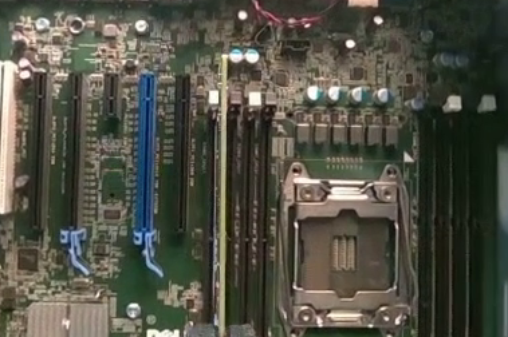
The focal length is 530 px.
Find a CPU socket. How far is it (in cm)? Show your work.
Position in the image: (345, 256)
Endpoints: (343, 327), (345, 180)
Size in the image = sqrt((345 - 343)^2 + (327 - 180)^2) = 147 px
Physical size ≈ 8.4 cm
Depth = focal length * physical size / size in the image = 530 * 8.4 / 147 = 30.3 cm
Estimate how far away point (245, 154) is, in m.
0.309
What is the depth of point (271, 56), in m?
0.314
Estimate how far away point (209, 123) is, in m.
0.310
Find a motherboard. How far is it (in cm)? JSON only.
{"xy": [174, 171], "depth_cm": 30.4}
